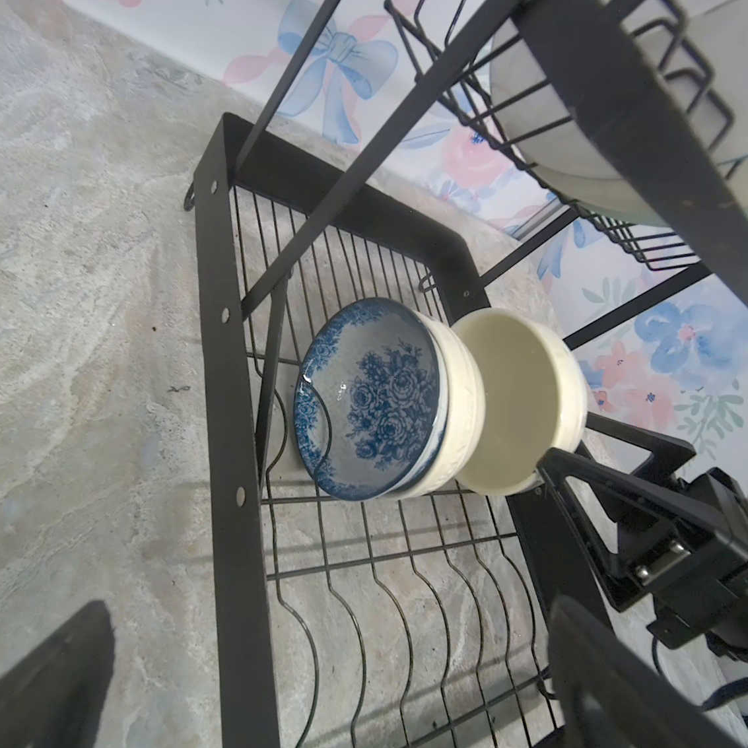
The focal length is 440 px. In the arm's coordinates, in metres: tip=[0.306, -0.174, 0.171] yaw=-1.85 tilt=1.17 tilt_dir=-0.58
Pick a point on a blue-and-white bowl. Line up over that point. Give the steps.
Blue-and-white bowl: pixel (366, 401)
Spot straight below the gripper: (125, 670)
Gap right in the picture ≈ 0.119 m
Gap up in the picture ≈ 0.153 m
Picture right, in the arm's axes = (cos(yaw), sin(yaw)) = (cos(-1.85), sin(-1.85)) = (-0.276, -0.961)
Picture up, in the arm's axes = (-sin(yaw), cos(yaw)) = (0.961, -0.276)
Move = gap right × picture right + gap up × picture up = 0.119 × (-0.276, -0.961) + 0.153 × (0.961, -0.276) = (0.114, -0.157) m
Target = tip + move = (0.306, -0.174) + (0.114, -0.157) = (0.420, -0.331) m
Distance to move = √(0.114² + (-0.157)²) = 0.194 m
Lined up to begin with (within 0.02 m)? 0.194 ≥ 0.02, so no
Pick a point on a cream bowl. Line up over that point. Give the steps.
Cream bowl: pixel (459, 401)
Spot straight below the gripper: (125, 670)
Gap right in the picture ≈ 0.117 m
Gap up in the picture ≈ 0.112 m
Picture right, in the arm's axes = (cos(yaw), sin(yaw)) = (cos(-1.85), sin(-1.85)) = (-0.276, -0.961)
Picture up, in the arm's axes = (-sin(yaw), cos(yaw)) = (0.961, -0.276)
Move = gap right × picture right + gap up × picture up = 0.117 × (-0.276, -0.961) + 0.112 × (0.961, -0.276) = (0.075, -0.143) m
Target = tip + move = (0.306, -0.174) + (0.075, -0.143) = (0.381, -0.317) m
Distance to move = √(0.075² + (-0.143)²) = 0.161 m
Lined up to begin with (within 0.02 m)? 0.161 ≥ 0.02, so no
